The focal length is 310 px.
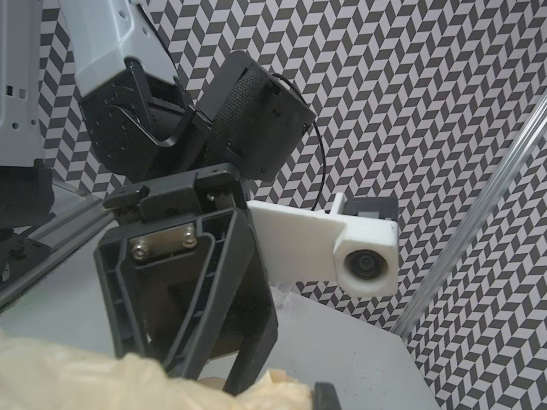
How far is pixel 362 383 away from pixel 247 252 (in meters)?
0.542

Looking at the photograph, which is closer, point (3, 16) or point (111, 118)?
point (111, 118)

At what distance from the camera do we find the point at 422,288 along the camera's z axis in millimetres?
756

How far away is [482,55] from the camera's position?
2.058 feet

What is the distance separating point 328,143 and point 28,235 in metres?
0.554

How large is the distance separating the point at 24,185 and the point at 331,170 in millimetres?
530

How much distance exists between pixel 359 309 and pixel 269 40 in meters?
0.617

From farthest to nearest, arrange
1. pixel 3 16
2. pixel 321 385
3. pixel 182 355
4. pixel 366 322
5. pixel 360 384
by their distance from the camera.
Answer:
pixel 366 322, pixel 360 384, pixel 3 16, pixel 182 355, pixel 321 385

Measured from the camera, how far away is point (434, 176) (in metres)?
0.686

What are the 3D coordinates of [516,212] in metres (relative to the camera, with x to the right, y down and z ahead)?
(0.514, 0.015, 0.641)

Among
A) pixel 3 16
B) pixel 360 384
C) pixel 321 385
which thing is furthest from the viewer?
pixel 360 384

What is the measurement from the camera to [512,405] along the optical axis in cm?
50.3

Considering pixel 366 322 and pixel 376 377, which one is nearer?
pixel 376 377

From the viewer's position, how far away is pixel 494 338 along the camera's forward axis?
58.0 centimetres

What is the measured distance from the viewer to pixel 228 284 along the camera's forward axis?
0.435 feet

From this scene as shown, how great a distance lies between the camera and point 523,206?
24.83 inches

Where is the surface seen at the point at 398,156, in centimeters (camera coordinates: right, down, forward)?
(27.3, -9.6, 67.4)

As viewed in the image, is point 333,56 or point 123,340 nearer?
point 123,340

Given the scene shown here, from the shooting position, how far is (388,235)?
0.155 m

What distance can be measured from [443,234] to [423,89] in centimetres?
31.0

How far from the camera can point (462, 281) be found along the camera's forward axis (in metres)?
0.706

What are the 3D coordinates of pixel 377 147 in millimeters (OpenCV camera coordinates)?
(227, -115, 669)

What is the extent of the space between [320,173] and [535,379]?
0.503m
